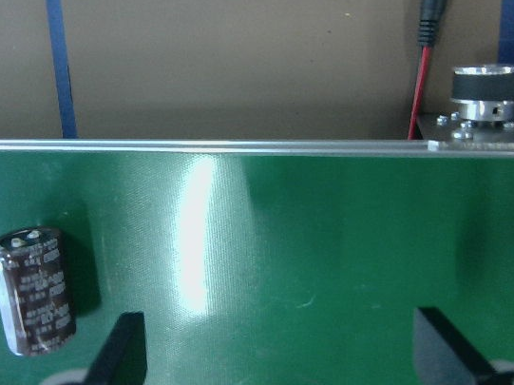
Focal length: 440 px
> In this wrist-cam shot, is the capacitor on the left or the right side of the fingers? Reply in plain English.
Should be left.
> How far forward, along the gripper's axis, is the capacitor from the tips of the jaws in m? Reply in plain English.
Roughly 0.033 m ahead of the tips.
